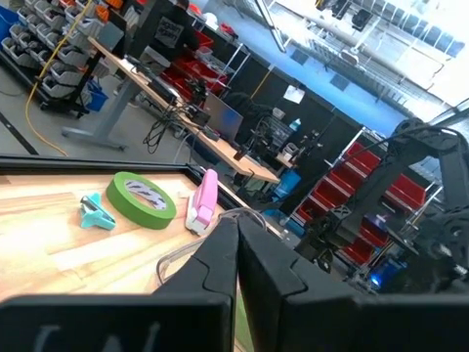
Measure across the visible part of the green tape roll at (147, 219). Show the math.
True span ≈ 11.3 cm
Opposite edges: (111, 183), (172, 219)
Span in the image = √((172 - 111)² + (219 - 183)²) = 71 px
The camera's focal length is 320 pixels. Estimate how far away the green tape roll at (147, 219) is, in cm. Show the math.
Distance from the camera = focal length × true span / span in the image = 320 × 11.3 / 71 = 50.9 cm
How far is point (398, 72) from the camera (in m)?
4.035
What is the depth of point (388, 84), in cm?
436.3
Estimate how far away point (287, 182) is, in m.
4.651
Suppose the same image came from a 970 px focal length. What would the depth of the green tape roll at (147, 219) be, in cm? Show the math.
Distance from the camera = focal length × true span / span in the image = 970 × 11.3 / 71 = 154.4 cm
